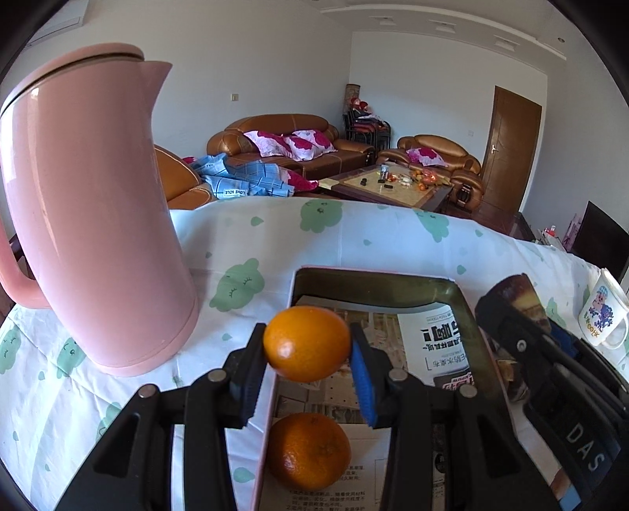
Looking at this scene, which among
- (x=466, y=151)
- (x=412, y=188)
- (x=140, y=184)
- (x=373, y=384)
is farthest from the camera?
(x=466, y=151)

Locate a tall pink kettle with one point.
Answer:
(91, 220)

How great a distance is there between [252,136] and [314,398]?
243.1 cm

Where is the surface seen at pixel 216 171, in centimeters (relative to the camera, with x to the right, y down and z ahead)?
(-45.5, -48.9, 107.8)

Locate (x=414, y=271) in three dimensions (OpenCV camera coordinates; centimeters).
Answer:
(11.6, 0.3, 24.2)

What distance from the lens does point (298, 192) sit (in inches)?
54.06

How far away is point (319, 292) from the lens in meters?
0.221

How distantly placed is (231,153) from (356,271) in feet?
7.499

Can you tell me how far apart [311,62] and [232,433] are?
157.97 inches

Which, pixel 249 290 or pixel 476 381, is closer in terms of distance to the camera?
pixel 476 381

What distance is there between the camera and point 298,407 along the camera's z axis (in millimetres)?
145

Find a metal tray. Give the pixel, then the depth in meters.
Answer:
[374,275], 0.204 meters

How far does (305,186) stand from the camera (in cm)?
144.1

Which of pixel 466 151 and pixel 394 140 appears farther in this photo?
pixel 394 140

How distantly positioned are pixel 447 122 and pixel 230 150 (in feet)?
11.149

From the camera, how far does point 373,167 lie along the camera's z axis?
198.7 cm

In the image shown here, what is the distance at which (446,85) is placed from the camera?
100.30 inches

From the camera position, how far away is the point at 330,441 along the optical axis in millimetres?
98

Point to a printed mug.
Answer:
[604,315]

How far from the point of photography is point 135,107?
0.092m
